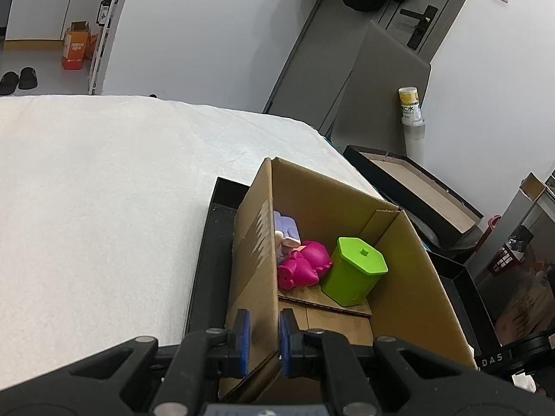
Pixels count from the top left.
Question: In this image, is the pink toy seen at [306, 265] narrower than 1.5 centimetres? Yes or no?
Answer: no

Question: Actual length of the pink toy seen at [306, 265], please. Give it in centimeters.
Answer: 5.5

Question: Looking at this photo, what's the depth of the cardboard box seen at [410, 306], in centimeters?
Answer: 26.5

